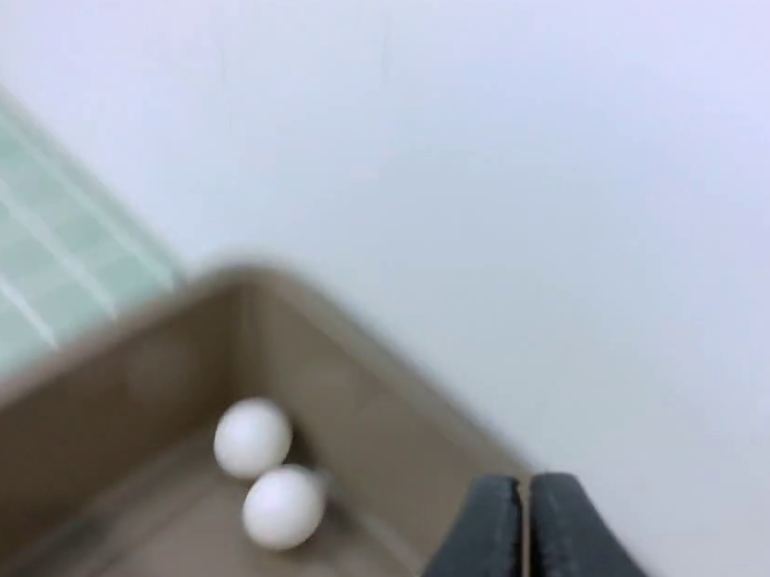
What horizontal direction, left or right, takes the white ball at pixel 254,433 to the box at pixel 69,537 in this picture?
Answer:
Left
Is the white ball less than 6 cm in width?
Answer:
Yes
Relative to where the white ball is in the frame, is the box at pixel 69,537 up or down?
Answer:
Down
